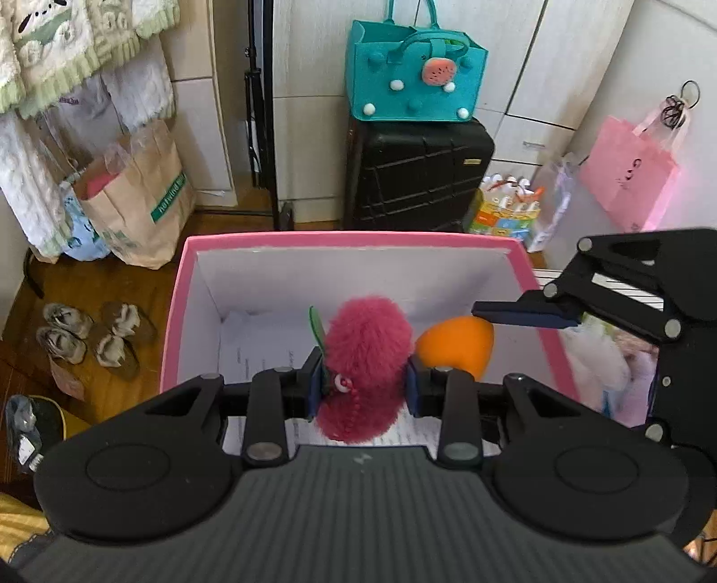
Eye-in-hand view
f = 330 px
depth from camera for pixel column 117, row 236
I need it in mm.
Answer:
~693 mm.
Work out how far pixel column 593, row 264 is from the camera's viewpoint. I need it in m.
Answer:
~0.125 m.
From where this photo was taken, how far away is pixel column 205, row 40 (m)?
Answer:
~0.658 m.
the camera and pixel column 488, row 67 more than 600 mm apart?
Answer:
Yes.
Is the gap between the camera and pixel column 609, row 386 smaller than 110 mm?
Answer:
No.
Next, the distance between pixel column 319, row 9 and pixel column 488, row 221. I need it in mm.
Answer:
~881 mm.
